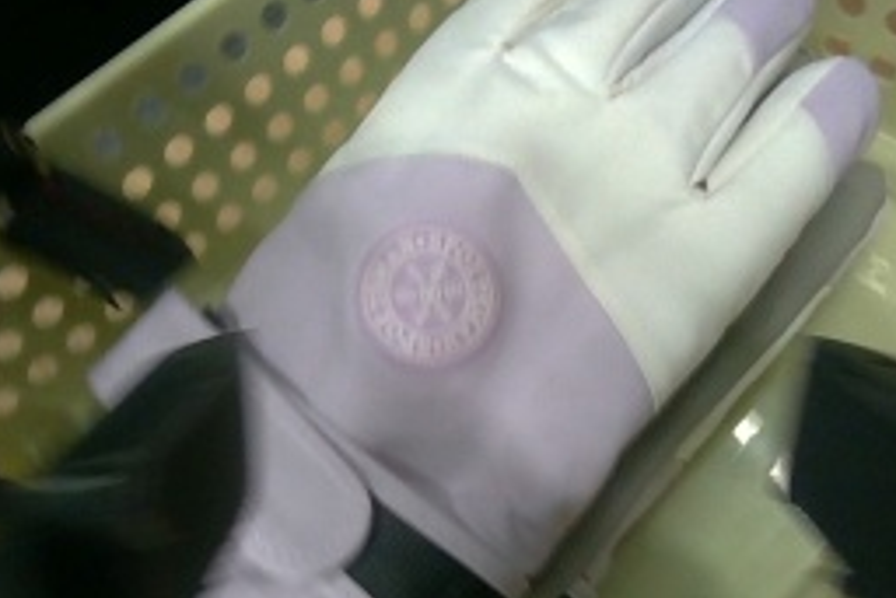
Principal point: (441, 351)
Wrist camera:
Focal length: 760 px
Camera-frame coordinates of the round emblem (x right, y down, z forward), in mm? (-2, -11, 155)
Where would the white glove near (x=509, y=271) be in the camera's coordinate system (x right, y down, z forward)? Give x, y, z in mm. (14, -17, 160)
